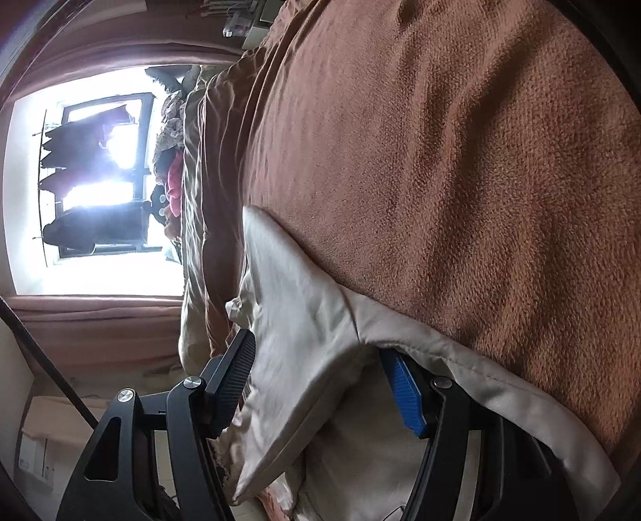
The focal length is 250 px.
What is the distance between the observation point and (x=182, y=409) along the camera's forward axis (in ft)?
0.20

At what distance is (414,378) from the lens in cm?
8.0

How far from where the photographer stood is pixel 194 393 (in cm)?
7.0

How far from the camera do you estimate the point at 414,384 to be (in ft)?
0.25

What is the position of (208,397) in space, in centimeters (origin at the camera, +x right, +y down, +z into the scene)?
(-3.8, 4.3, 7.2)

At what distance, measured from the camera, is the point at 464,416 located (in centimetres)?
5.7

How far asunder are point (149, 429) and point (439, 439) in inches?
3.66

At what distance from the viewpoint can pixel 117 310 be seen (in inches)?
44.29

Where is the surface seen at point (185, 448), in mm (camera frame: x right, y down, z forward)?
(-34, 45, 46)

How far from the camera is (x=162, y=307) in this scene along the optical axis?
1.27 m

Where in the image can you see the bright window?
[92,180]

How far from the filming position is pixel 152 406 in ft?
0.21
